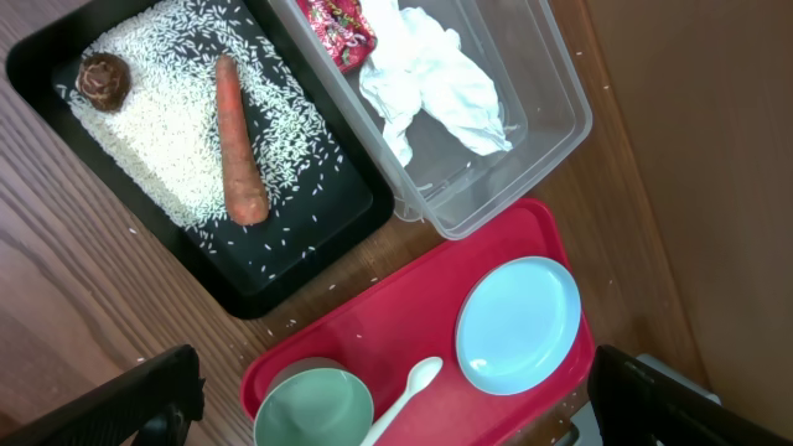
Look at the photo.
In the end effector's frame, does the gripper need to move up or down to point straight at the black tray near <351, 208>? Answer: down
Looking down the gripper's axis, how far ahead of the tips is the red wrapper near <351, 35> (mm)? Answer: 319 mm
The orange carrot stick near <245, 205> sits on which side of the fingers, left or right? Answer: left
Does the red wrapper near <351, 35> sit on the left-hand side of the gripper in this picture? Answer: yes
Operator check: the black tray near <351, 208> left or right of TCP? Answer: left
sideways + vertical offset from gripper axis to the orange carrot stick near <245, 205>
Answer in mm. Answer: left by 130 mm, then down by 64 mm
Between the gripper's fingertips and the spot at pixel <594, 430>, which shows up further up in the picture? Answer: the gripper's fingertips
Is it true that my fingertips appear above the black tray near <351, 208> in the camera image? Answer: no
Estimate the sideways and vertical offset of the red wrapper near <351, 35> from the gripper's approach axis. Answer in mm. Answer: left by 41 mm, then up by 67 mm
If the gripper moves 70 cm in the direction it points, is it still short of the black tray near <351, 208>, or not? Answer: no
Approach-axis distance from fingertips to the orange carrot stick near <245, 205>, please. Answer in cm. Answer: 24.4 cm
